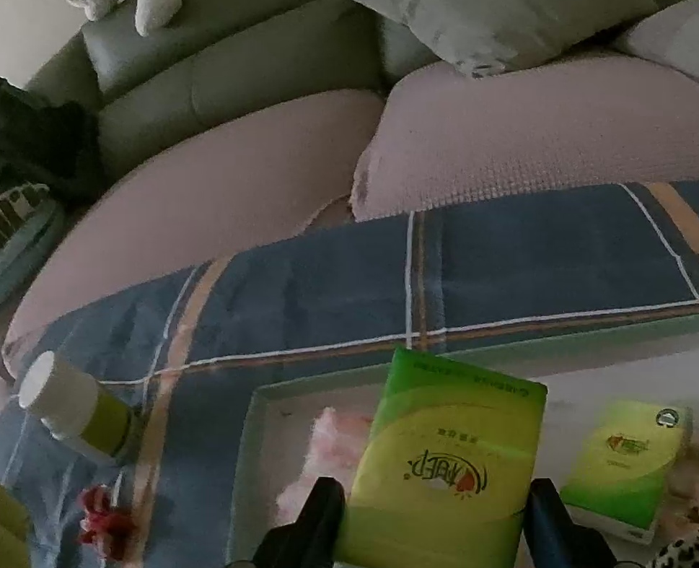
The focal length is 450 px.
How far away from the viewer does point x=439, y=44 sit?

683 mm

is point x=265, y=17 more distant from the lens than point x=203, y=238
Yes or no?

yes

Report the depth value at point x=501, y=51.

599 mm

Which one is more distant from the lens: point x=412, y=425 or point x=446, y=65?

point x=446, y=65

